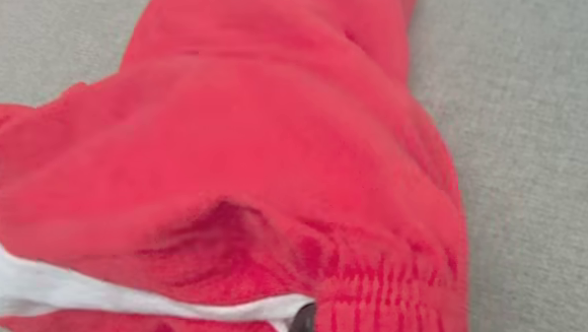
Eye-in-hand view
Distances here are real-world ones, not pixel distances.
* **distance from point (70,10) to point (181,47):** 19.4 cm
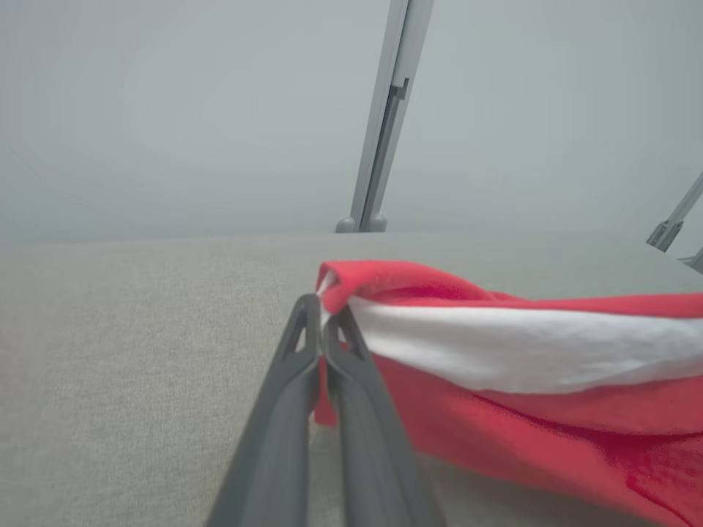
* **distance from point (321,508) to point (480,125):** 74.4 cm
